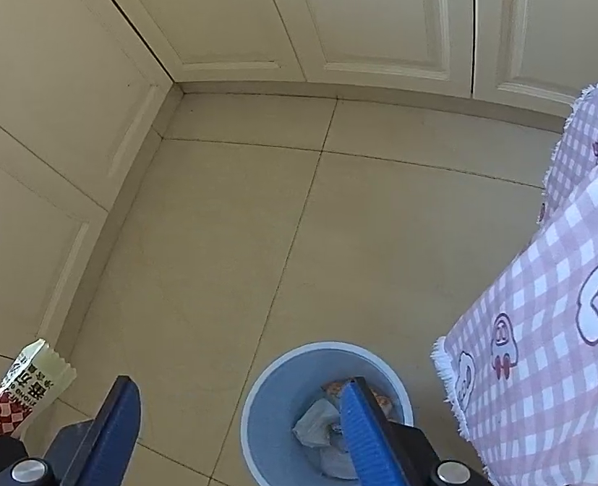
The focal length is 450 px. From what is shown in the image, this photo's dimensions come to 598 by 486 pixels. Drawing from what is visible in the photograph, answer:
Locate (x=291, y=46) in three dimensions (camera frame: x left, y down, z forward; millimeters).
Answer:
(6, -455, 964)

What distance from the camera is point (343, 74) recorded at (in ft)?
3.317

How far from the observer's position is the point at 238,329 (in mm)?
943

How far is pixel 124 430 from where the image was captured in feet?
0.313

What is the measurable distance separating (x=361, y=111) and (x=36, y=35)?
0.781m

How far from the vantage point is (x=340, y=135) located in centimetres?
107.8

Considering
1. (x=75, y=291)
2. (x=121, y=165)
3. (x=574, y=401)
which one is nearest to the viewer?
(x=574, y=401)

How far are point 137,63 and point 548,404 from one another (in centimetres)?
114.2

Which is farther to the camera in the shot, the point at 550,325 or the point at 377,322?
the point at 377,322

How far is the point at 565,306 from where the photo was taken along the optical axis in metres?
0.214

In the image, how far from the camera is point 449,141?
0.995 metres

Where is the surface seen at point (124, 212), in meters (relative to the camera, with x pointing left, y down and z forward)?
(0.463, -0.087, 1.121)

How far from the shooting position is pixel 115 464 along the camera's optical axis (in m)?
0.086

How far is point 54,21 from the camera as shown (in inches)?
30.06

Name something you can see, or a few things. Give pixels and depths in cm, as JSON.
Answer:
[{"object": "wrapper", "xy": [22, 393], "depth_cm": 13.4}]

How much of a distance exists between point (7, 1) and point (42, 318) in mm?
707

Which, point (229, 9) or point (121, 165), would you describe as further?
point (121, 165)

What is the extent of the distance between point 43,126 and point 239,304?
0.582 meters
